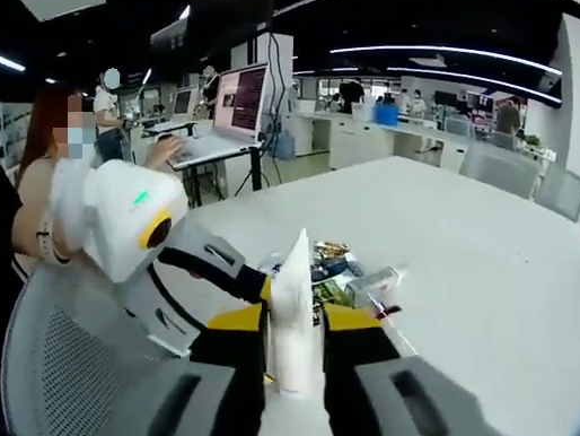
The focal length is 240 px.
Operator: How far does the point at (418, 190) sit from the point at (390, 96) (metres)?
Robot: 5.24
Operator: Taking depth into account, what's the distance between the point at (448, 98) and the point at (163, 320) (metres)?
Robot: 5.78
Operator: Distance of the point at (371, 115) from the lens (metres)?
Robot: 2.66
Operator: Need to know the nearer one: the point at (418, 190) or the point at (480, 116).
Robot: point at (418, 190)
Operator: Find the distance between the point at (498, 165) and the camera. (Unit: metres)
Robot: 0.81
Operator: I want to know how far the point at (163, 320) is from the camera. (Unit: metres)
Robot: 0.13
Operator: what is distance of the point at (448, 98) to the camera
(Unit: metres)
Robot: 3.86
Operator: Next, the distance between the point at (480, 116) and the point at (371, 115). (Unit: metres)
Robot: 2.77
